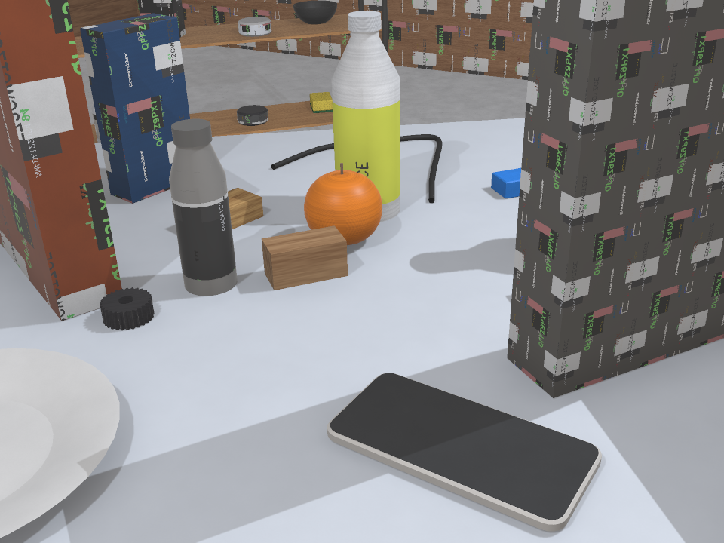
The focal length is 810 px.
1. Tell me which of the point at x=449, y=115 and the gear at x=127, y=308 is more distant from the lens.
The point at x=449, y=115 is further away.
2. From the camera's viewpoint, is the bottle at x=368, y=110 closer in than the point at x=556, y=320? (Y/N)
N
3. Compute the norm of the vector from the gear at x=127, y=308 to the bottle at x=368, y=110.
My estimate is 11.0 inches.
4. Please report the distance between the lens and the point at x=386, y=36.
It's 84.5 inches away.
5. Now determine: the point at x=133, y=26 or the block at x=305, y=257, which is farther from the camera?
Probably the point at x=133, y=26.
